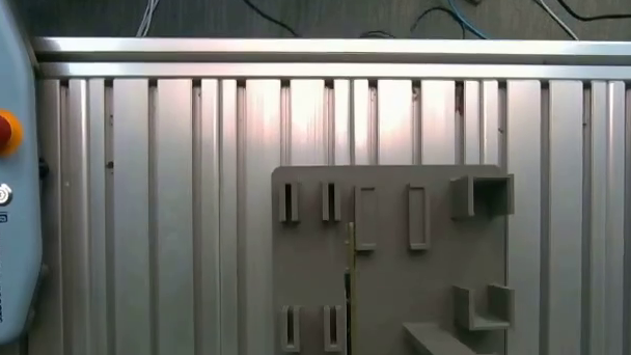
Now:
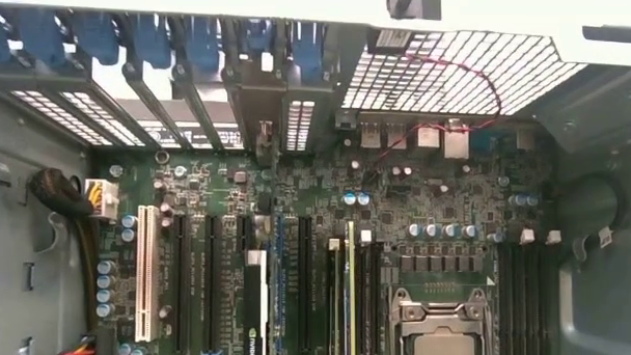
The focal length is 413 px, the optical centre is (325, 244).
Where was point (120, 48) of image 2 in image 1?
out of view
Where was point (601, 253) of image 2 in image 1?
out of view
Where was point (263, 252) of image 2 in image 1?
out of view
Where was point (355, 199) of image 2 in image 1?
out of view
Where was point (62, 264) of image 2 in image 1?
out of view
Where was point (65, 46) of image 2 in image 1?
out of view
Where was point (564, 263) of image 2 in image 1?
out of view
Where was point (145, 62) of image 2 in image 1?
out of view
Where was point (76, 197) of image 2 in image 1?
out of view
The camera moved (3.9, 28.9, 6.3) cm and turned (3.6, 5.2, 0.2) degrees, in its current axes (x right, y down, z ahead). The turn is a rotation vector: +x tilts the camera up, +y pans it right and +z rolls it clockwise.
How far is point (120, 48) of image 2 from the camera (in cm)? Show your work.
Match in image 1: out of view, so can't triangulate
Depth ~ 16.3 cm
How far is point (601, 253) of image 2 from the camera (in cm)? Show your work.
Match in image 1: out of view, so can't triangulate
Depth ~ 26.5 cm
